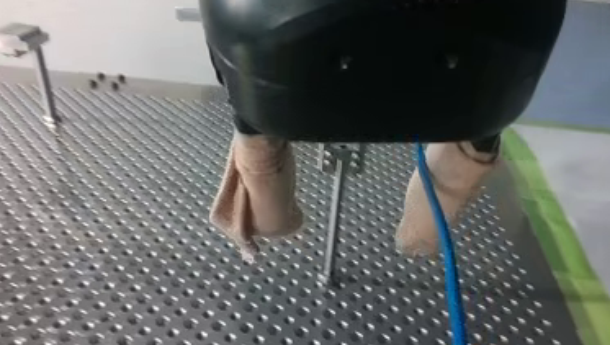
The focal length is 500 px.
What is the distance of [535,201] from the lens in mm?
535

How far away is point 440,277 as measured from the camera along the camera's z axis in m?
0.419

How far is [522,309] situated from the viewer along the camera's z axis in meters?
0.391

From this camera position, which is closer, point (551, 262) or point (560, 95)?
point (551, 262)

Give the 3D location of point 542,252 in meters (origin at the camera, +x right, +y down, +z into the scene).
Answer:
(0.223, 0.075, 0.458)

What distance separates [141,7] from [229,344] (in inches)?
39.49

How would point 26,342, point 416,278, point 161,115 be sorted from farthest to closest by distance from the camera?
point 161,115 > point 416,278 > point 26,342

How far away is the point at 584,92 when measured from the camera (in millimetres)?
834

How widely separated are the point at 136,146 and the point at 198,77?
69.3 centimetres

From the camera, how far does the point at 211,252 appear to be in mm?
434

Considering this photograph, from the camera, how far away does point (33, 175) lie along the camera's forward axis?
0.516 m

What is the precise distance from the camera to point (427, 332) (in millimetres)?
366

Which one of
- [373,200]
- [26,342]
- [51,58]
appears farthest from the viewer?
[51,58]

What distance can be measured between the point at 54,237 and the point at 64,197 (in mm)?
64

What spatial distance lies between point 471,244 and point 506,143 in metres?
0.253

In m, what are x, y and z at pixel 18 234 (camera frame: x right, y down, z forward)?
(-0.244, 0.053, 0.435)

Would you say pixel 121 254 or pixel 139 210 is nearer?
pixel 121 254

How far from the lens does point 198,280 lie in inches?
15.73

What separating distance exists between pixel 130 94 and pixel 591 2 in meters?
1.033

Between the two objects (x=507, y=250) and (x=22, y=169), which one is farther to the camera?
(x=22, y=169)

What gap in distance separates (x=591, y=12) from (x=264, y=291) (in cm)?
105.6

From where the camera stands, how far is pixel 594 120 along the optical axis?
770 millimetres

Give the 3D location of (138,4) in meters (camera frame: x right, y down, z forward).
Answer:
(-0.376, -0.380, 1.158)
